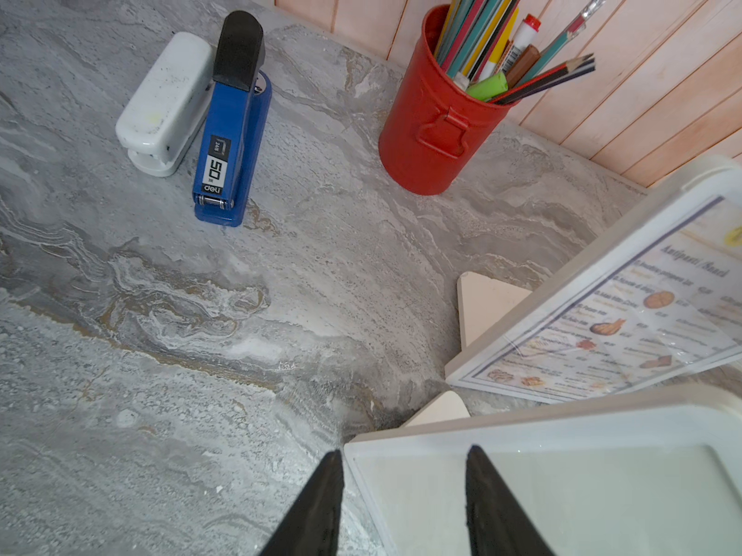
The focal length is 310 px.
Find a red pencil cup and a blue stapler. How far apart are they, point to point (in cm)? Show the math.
Red pencil cup: pixel (438, 126), depth ≈ 24.8 cm
Blue stapler: pixel (243, 87), depth ≈ 22.9 cm
Offset in the image plane ≈ 14.6 cm
Depth offset = 24.8 − 22.9 = 1.9 cm
Distance = √(offset in the image plane² + depth offset²) = √(14.6² + 1.9²) = 14.7 cm
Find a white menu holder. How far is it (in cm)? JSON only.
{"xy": [657, 471], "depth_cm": 8.8}
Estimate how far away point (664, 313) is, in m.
0.187
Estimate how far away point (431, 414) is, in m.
0.253
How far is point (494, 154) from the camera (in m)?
0.387
